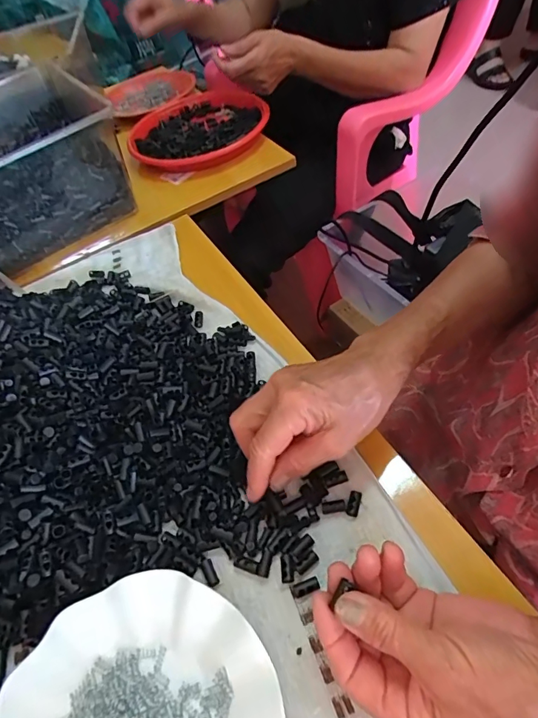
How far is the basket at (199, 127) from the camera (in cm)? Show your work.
Endpoints: (134, 158), (267, 104)
Physical size ~ 25.6 cm
Apparent size = sqrt((267 - 134)**2 + (158 - 104)**2) = 144 px
Focal length ~ 440 px
Depth = focal length * physical size / apparent size = 440 * 25.6 / 144 = 78.2 cm
